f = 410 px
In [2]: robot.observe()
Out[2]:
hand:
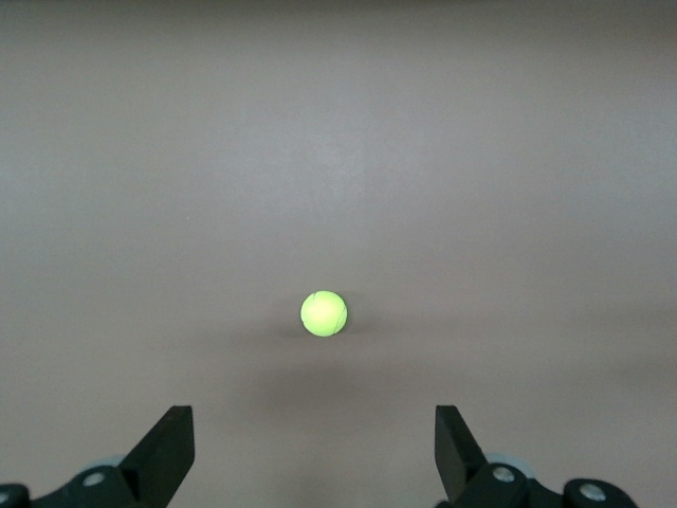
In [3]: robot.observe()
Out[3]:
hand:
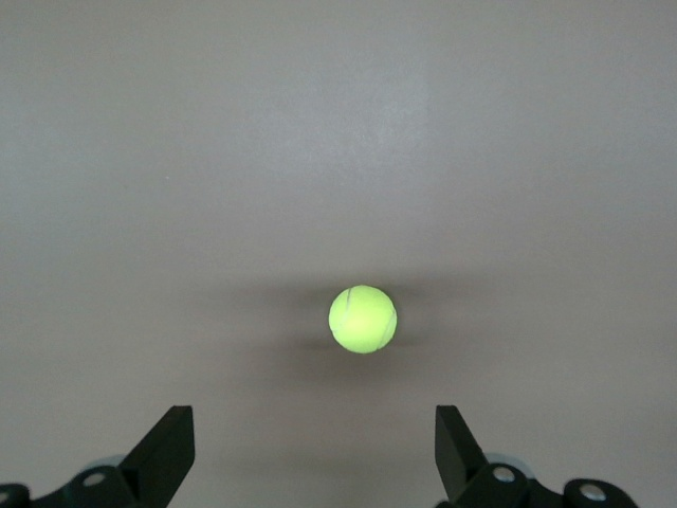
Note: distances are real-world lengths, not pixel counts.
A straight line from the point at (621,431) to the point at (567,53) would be 35.9 cm long.
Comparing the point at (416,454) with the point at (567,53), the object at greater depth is the point at (416,454).
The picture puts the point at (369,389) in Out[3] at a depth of 41.0 cm.
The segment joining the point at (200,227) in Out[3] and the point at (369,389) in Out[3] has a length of 22.8 cm.
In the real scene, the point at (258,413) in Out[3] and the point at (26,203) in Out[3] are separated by 30.5 cm, point to point.
